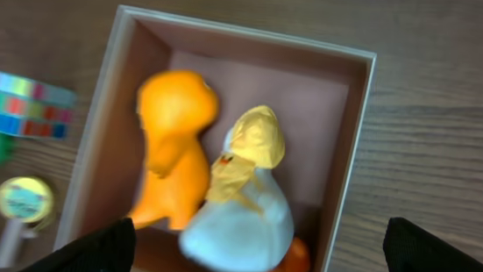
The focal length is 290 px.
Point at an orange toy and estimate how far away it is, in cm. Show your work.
Position in the image: (179, 103)
Opposite edges: (169, 217), (180, 71)
Size in pixels = √((180 − 169)² + (217 − 71)²) = 146 px
Physical size ≈ 12.3 cm
Distance = focal length × physical size / size in pixels = 290 × 12.3 / 146 = 24.4 cm
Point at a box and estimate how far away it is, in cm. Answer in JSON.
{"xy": [299, 75], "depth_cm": 28.0}
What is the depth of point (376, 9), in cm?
27.7
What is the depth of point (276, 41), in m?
0.21
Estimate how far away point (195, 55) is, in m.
0.30
